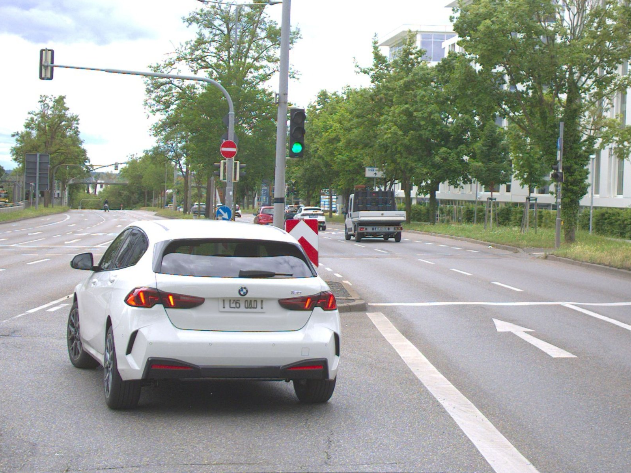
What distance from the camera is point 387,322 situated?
18931 mm

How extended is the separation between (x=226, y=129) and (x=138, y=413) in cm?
4116

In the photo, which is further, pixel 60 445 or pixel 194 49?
pixel 194 49

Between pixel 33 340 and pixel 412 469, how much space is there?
28.9 feet

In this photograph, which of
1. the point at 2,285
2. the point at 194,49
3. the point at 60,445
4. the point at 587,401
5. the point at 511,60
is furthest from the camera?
the point at 194,49

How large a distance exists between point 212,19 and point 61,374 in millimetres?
51877

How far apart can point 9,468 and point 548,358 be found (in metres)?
7.52

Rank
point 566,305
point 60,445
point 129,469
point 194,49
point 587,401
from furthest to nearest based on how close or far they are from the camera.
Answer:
point 194,49
point 566,305
point 587,401
point 60,445
point 129,469

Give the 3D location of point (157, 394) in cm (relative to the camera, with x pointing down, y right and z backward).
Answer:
(111, -111, -955)

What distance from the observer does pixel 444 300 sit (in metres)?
23.1

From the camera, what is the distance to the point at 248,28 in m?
65.4

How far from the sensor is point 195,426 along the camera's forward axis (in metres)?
9.97

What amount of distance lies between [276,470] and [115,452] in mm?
1278

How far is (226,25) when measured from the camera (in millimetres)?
62441

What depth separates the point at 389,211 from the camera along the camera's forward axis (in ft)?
192

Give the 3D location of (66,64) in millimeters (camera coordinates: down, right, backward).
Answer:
(-5464, -7965, -43246)

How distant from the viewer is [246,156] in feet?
141

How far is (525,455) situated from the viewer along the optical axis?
8834 mm

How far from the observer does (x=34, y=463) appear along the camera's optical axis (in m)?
8.77

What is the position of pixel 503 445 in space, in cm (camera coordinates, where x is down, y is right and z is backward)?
(141, 128, -918)

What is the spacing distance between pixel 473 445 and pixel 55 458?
9.13ft

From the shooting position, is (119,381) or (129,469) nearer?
(129,469)

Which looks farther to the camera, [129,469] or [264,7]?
[264,7]
